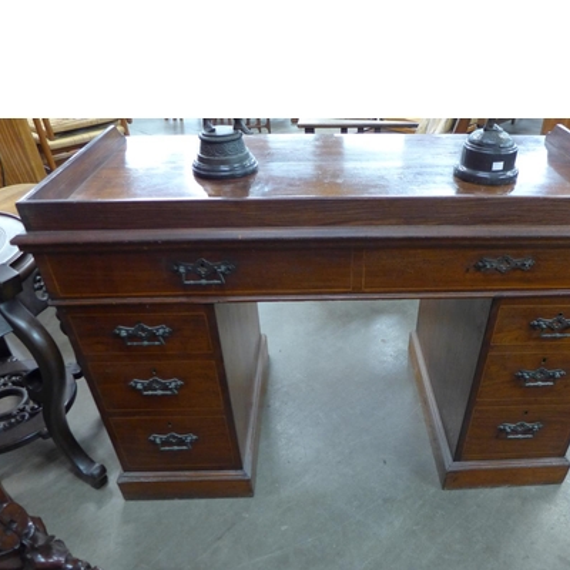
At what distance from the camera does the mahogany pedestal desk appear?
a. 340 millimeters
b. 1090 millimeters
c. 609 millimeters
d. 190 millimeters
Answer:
b. 1090 millimeters
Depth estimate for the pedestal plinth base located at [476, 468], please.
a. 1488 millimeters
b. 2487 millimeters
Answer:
a. 1488 millimeters
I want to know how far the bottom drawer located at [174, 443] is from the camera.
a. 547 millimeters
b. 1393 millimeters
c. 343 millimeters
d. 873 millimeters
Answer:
b. 1393 millimeters
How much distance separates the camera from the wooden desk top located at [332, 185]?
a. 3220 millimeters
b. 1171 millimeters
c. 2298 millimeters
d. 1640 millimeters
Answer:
b. 1171 millimeters
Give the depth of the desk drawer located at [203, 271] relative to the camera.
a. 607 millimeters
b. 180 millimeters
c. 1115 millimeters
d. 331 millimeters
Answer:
c. 1115 millimeters
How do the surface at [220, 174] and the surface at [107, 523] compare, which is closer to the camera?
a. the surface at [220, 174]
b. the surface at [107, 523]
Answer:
a. the surface at [220, 174]
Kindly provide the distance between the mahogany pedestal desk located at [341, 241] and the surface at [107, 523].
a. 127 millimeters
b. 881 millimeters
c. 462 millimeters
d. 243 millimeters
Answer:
b. 881 millimeters
